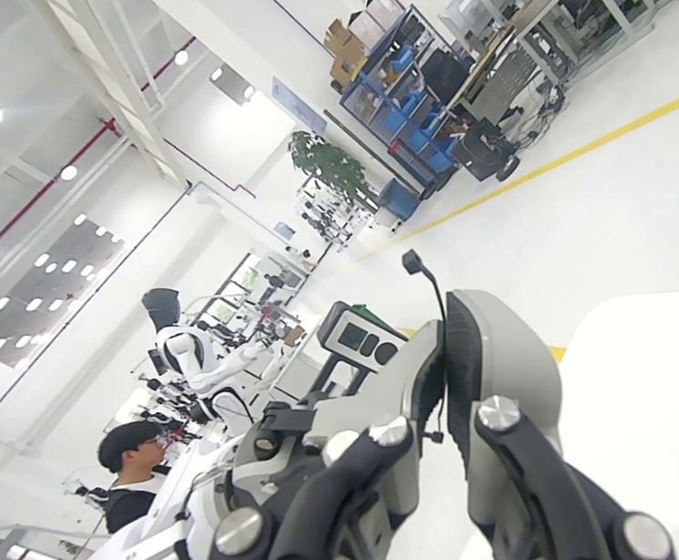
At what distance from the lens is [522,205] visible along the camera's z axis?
264.2 cm

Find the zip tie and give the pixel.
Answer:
(414,263)

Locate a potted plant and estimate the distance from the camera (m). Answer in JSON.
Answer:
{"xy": [323, 162], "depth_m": 5.785}

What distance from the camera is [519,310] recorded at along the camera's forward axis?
185.6cm

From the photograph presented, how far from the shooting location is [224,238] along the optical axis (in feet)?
23.21

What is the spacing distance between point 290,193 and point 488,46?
387.3 centimetres

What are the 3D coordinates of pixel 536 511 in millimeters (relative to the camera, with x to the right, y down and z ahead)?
(33, 40, 60)

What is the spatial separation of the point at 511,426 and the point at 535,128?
156.96 inches

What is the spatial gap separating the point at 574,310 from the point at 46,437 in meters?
7.19

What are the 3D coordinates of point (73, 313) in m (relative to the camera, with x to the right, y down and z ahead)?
(-3.516, 0.540, 6.762)

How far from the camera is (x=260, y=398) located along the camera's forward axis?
9.504 feet

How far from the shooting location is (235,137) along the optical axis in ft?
23.23

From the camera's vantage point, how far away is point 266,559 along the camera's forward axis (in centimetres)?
6.7

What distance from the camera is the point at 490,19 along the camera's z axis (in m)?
3.70

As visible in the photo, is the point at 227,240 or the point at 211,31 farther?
the point at 227,240

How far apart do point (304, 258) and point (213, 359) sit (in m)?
4.22

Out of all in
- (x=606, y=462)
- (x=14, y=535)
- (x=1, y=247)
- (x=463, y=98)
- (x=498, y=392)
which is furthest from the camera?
(x=1, y=247)

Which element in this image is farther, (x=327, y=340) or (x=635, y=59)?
(x=635, y=59)

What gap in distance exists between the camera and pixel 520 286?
198.9 centimetres
